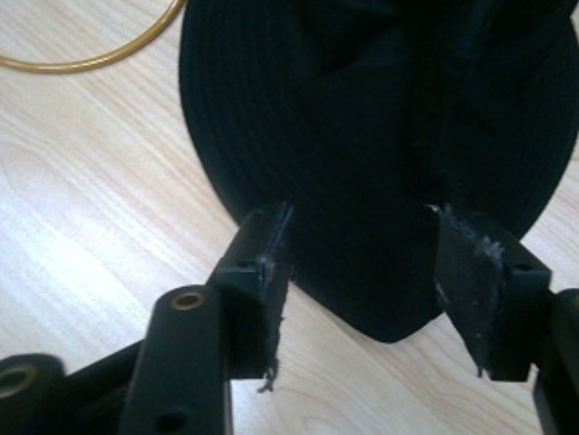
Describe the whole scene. A robot gripper with two worn, dark fingers reaches over a pale wood-grain surface. A dark hat with a stitched brim lies in front of it, and part of a gold-coloured curved rod or ring shows at the upper left.
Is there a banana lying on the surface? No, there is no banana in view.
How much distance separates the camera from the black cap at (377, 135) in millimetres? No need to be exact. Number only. 208
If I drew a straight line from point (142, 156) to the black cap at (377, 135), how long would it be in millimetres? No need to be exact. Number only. 133
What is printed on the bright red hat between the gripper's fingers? The hat is dark, not red.
